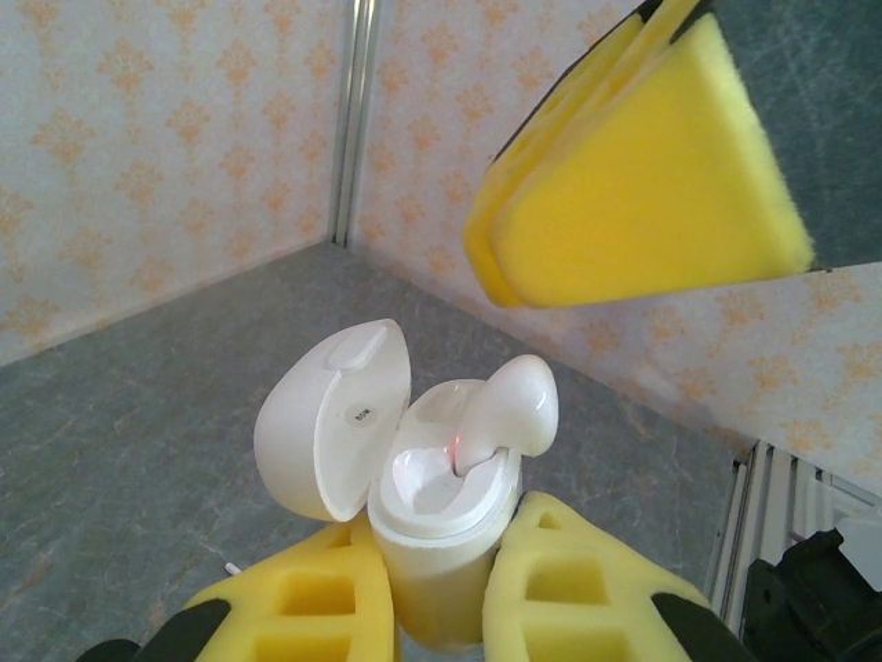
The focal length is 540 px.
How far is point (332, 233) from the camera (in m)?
0.954
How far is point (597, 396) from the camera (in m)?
0.730
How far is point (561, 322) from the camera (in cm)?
81.5
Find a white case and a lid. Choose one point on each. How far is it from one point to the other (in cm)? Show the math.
White case: pixel (438, 531), depth ≈ 7.1 cm
Lid: pixel (331, 414), depth ≈ 7.8 cm
Difference in the image plane ≈ 2.1 cm
Depth difference = 7.8 - 7.1 = 0.7 cm
Total distance = sqrt(difference in the image plane^2 + depth difference^2) = sqrt(2.1^2 + 0.7^2) = 2.2 cm
